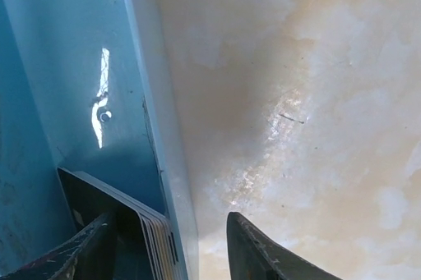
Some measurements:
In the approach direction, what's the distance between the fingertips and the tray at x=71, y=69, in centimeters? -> The tray at x=71, y=69: 6.9 centimeters.
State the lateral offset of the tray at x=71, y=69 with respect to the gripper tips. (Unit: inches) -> From here, 2.0 inches left.
